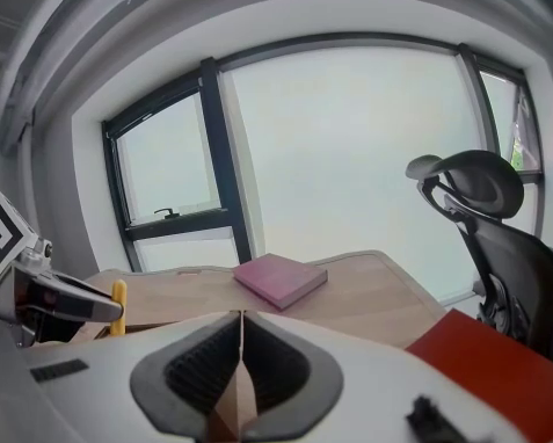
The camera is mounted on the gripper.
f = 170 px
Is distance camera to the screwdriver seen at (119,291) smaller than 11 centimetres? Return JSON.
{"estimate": false}

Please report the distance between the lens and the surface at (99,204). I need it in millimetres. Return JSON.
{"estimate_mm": 797}

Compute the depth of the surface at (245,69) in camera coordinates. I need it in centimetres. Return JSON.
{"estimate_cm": 80.9}

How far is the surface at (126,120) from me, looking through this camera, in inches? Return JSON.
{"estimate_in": 32.6}

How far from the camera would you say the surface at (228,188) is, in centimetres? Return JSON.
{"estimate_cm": 85.1}

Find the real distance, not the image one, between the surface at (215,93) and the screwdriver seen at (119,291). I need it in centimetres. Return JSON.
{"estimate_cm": 97.6}

